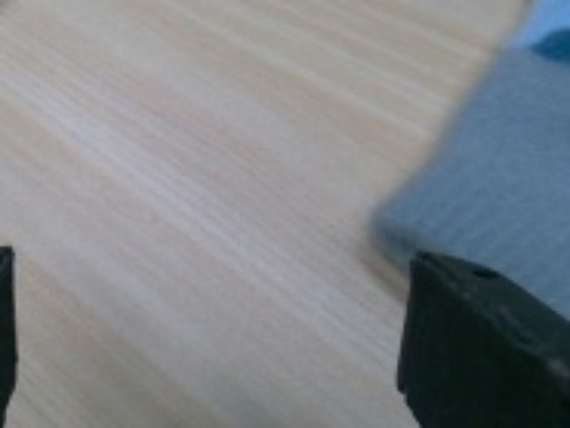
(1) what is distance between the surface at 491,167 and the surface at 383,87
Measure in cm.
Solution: 3.9 centimetres
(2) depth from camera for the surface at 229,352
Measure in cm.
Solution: I'd say 14.1 centimetres.
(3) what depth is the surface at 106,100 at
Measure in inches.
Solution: Looks like 6.7 inches.
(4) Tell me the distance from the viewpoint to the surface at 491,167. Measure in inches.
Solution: Close to 6.0 inches.
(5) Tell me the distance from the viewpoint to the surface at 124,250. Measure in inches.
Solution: About 5.9 inches.
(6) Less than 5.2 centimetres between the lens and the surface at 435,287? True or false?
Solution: false
